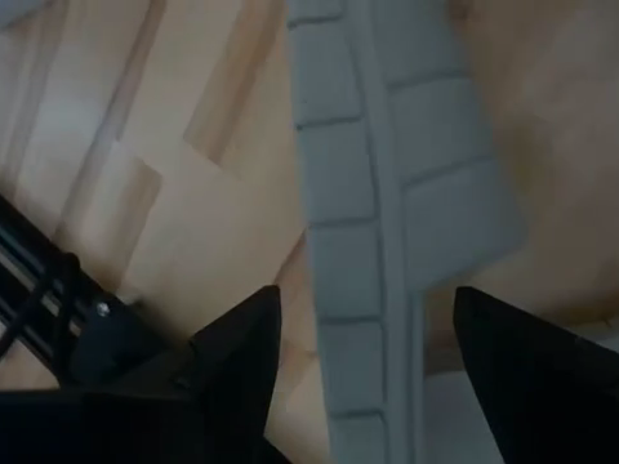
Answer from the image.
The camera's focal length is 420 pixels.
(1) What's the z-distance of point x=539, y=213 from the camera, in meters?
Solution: The camera is 0.180 m from point x=539, y=213.
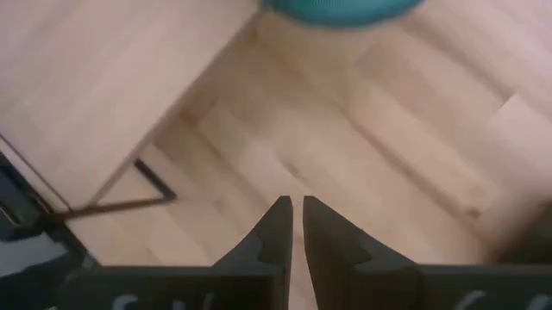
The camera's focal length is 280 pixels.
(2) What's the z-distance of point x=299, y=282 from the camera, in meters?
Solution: The camera is 0.316 m from point x=299, y=282.
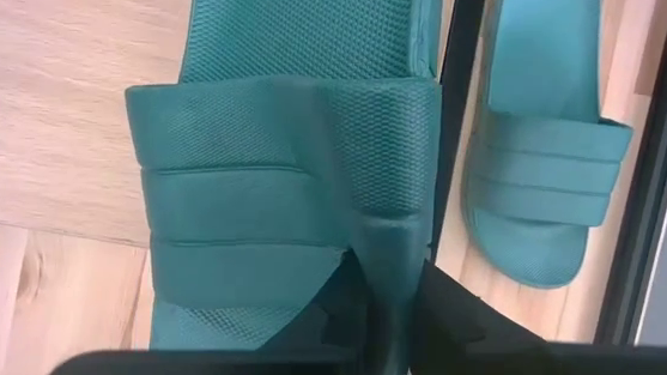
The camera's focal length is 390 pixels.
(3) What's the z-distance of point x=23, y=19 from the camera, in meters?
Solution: The camera is 0.311 m from point x=23, y=19.
